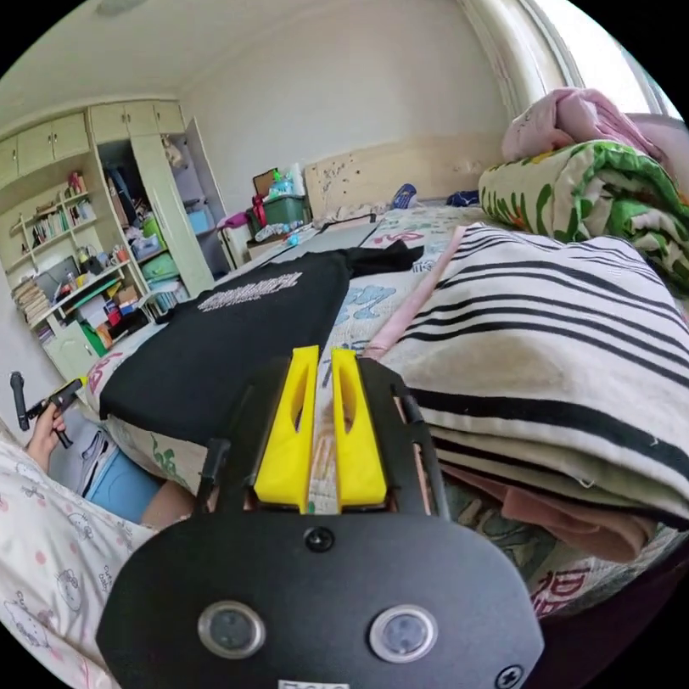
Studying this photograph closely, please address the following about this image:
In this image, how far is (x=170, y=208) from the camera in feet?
9.179

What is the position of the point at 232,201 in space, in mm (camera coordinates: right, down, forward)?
(-1815, -2415, 3333)

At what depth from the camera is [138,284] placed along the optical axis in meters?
2.554

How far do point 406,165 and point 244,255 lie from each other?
2.600 m

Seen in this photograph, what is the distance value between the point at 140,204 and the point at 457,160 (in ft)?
14.742

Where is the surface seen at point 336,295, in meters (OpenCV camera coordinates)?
(-0.022, -0.136, 0.662)

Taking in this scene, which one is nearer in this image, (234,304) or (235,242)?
(234,304)

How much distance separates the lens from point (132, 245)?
2.409 meters

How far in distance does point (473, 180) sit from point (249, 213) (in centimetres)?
303.9

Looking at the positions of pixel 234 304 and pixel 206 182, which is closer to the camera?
pixel 234 304

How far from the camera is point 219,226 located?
308.4 cm

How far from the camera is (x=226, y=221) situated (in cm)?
301.0

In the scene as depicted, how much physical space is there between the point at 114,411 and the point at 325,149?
11.944 ft

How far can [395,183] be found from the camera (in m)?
2.689

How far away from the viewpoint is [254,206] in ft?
9.503

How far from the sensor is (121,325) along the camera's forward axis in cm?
257.8

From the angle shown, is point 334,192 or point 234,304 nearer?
point 234,304

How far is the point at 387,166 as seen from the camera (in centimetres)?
261.0

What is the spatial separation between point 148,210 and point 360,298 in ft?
13.373

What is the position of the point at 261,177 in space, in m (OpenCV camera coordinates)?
(-1.186, -2.535, 2.998)

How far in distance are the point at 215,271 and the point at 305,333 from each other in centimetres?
445.2
